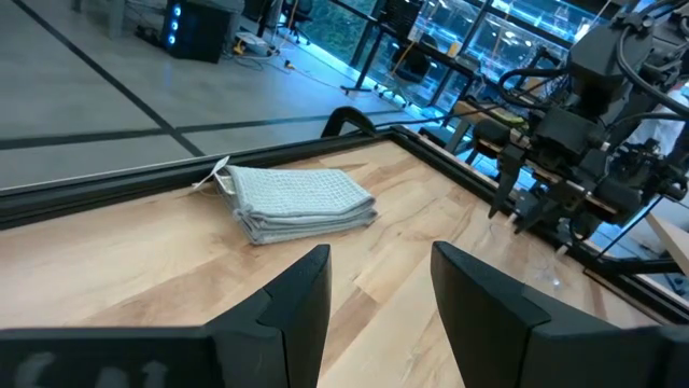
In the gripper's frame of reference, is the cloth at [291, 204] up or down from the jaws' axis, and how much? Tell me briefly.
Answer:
The gripper should go 81 mm down.
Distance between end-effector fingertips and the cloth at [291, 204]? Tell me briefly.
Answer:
The gap is 281 mm.
